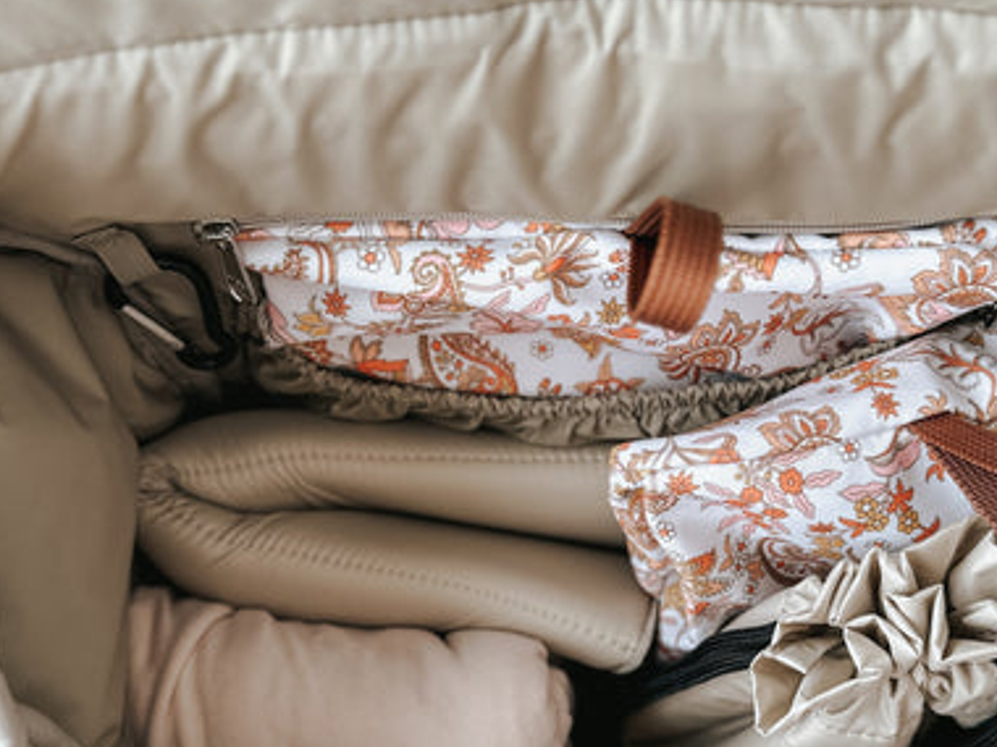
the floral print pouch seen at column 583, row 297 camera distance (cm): 50.1
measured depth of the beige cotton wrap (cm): 53.6
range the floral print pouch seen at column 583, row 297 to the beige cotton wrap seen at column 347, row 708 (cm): 15.6
